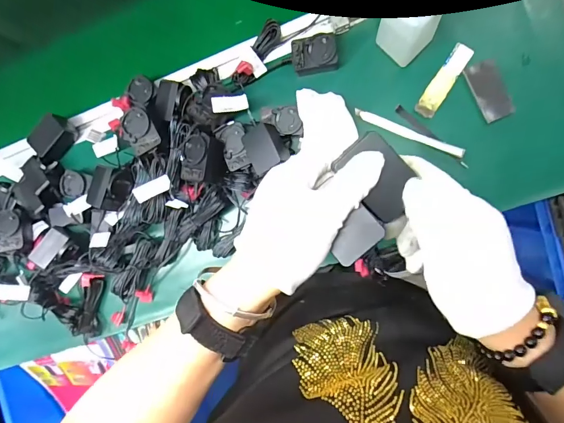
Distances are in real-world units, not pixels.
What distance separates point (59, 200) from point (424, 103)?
52.9 cm

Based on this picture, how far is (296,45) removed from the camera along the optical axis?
1.586 feet

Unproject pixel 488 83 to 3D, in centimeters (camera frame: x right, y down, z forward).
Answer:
(25.4, -15.8, 46.4)

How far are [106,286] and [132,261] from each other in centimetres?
7.9

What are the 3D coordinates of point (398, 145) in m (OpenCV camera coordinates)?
(0.151, -0.085, 0.486)

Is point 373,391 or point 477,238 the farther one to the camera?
point 477,238

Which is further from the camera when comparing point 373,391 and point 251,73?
point 251,73

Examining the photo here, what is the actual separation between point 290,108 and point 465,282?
0.321m

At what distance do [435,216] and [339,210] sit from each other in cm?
6.5

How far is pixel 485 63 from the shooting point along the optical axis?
0.462 metres

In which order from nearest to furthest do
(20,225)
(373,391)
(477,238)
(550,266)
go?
1. (373,391)
2. (477,238)
3. (20,225)
4. (550,266)

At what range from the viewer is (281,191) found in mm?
268

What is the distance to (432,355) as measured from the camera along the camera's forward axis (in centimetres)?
25.8

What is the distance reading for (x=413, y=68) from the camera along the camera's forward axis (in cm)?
48.0

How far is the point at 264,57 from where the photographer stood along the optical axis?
0.510 m

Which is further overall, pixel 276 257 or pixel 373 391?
pixel 276 257

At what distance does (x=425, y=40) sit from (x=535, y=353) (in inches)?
15.04

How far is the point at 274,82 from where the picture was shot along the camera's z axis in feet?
1.752

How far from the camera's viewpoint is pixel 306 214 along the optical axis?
25.8cm

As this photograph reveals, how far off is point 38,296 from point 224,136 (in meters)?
0.376

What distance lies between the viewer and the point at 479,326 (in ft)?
0.787

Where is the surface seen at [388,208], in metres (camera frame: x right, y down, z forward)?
(0.074, -0.002, 0.262)

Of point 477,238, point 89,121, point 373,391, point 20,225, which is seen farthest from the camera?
point 89,121
